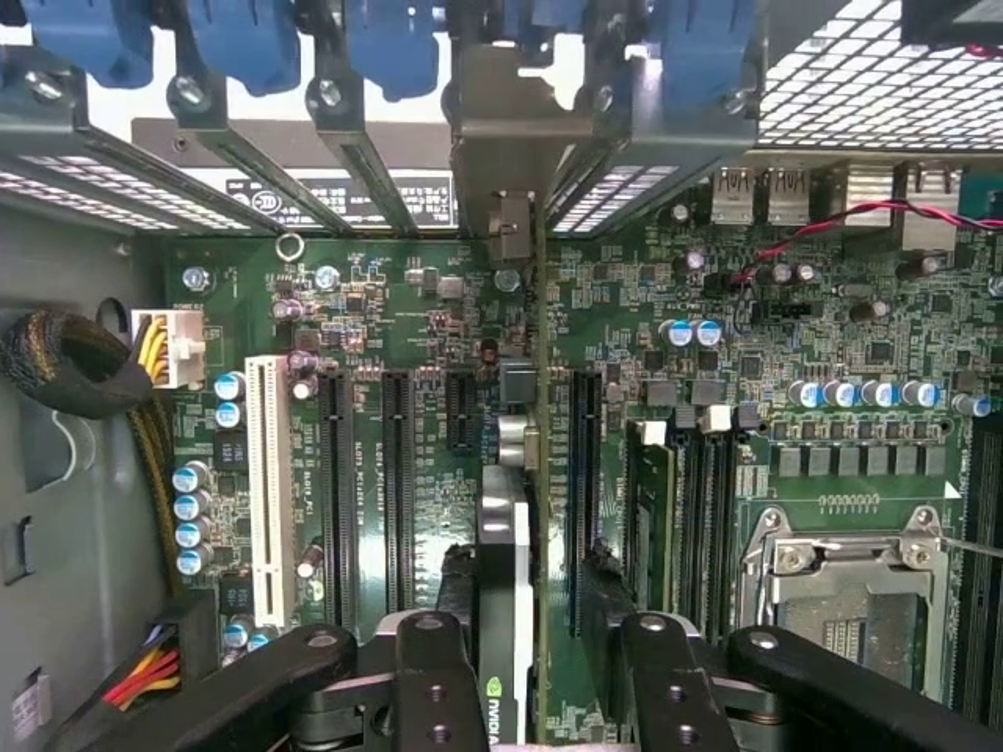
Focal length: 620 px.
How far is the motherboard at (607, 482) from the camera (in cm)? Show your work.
Physical span ≈ 26.9 cm
Opposite edges: (183, 498), (970, 469)
Span in pixels = √((970 - 183)² + (498 - 469)²) = 788 px
Distance from the camera = focal length × physical span / span in pixels = 620 × 26.9 / 788 = 21.2 cm
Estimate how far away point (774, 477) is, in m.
0.21
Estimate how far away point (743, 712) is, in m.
0.09
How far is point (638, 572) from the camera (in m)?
0.20
